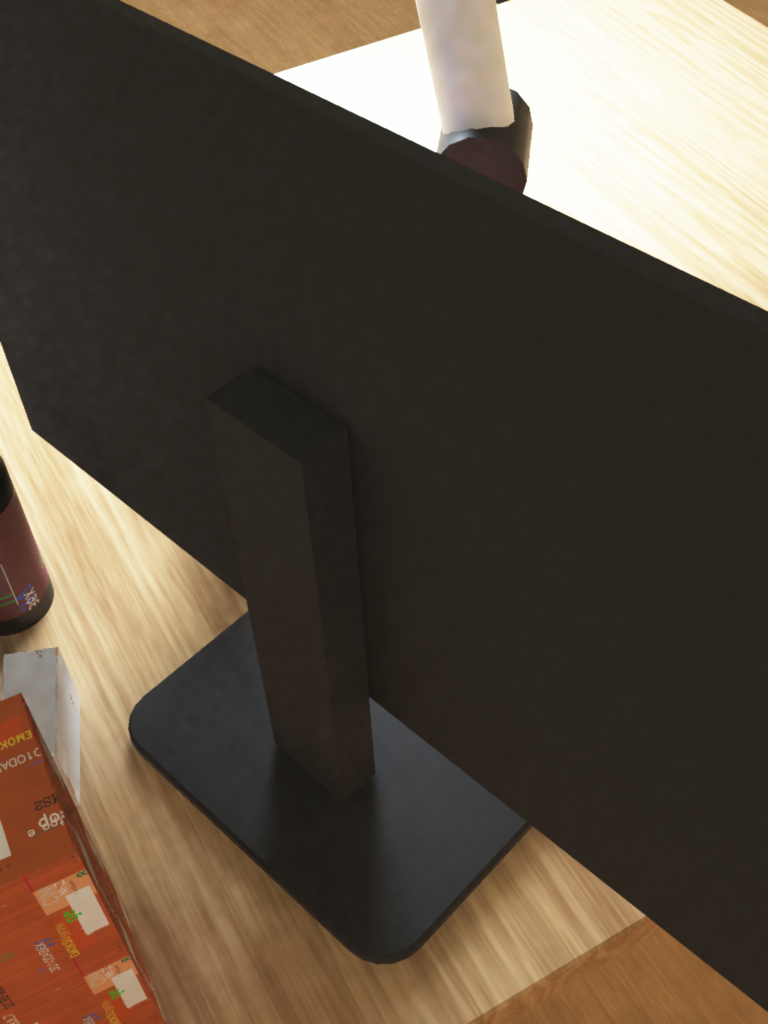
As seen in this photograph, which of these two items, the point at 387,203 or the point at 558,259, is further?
the point at 387,203

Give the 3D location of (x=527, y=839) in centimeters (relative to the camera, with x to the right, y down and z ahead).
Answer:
(7.8, 17.7, 65.5)

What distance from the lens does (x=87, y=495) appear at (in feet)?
2.74

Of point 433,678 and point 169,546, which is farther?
point 169,546

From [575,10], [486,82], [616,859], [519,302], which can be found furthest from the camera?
[575,10]

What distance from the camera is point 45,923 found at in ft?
1.51

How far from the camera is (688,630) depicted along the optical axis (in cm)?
39.3

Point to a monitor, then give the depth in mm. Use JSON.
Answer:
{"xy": [401, 487], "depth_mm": 471}

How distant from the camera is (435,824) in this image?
2.140 ft

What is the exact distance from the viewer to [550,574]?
432 millimetres

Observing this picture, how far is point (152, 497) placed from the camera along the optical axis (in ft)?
2.21

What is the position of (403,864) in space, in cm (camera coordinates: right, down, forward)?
(1.0, 18.6, 63.8)

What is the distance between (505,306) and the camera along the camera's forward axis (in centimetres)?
36.3

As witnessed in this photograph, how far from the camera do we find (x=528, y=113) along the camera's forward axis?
0.93 metres

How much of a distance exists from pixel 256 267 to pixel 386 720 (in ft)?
1.07

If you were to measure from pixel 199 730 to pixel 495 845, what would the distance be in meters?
0.18

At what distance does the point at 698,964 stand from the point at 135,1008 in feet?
3.04

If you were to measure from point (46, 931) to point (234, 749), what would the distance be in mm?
229
